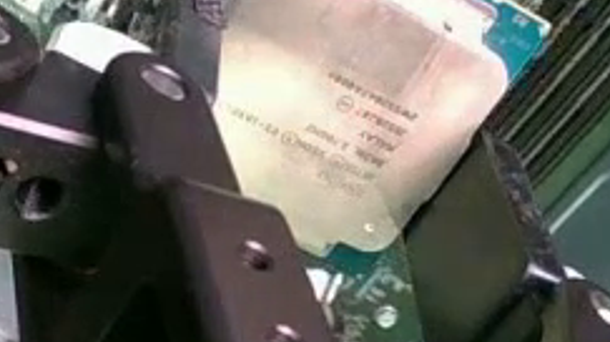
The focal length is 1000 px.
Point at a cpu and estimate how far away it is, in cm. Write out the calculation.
Position in the image: (355, 91)
Edges: (225, 12), (460, 157)
Apparent size = sqrt((460 - 225)**2 + (157 - 12)**2) = 276 px
Physical size ~ 4.3 cm
Depth = focal length * physical size / apparent size = 1000 * 4.3 / 276 = 15.6 cm
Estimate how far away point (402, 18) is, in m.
0.14
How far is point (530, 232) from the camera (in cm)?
13.8
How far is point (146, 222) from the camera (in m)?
0.09
